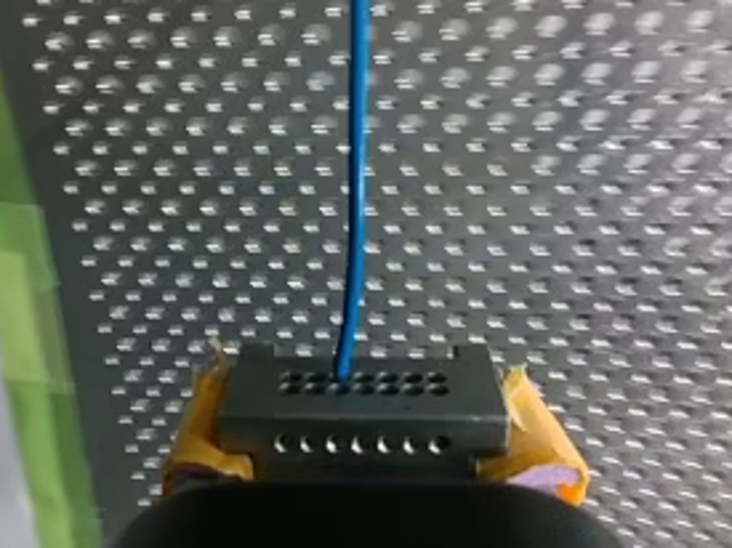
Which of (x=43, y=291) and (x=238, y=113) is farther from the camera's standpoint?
(x=43, y=291)

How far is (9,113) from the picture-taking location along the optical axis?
1.263 feet

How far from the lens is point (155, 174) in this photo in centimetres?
39.0

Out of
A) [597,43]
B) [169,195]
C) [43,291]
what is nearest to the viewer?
[597,43]

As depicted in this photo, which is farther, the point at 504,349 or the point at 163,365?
the point at 163,365

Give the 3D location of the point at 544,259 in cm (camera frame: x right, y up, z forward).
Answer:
(8.5, 0.7, 38.4)

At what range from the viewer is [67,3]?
14.13 inches

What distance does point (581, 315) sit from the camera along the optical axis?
0.395m

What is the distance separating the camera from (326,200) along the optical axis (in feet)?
1.265

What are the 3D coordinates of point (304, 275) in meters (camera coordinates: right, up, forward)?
(-0.031, -0.001, 0.405)

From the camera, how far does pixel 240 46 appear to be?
0.358 metres

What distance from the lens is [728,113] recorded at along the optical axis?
0.346m

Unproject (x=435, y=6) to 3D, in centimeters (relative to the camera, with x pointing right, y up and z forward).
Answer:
(2.9, 11.4, 34.3)

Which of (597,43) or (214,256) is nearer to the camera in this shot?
(597,43)

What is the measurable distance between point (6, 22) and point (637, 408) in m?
0.358

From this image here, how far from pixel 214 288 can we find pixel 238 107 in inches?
3.81

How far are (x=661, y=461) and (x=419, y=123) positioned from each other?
222 mm

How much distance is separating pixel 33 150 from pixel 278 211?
0.124 meters

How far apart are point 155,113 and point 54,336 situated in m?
0.146

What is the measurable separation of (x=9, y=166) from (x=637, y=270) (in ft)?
1.016

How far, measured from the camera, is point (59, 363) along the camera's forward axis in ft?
1.463

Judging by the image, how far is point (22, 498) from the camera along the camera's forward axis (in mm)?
497

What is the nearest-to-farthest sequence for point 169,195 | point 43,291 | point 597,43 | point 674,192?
point 597,43 < point 674,192 < point 169,195 < point 43,291
